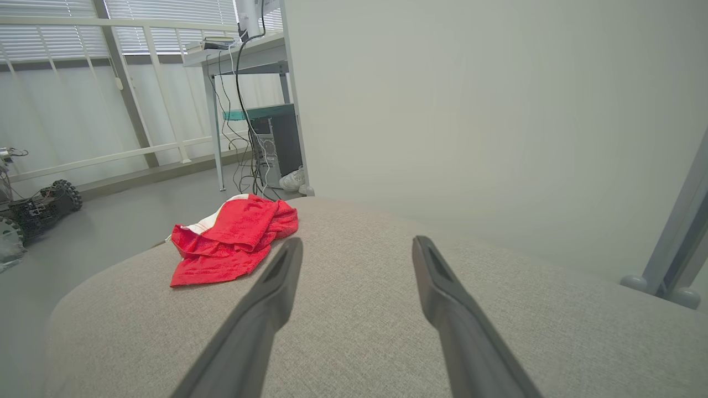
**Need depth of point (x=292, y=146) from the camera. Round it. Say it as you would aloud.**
sixty-six inches

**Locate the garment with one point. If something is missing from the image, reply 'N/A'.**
(x=229, y=238)

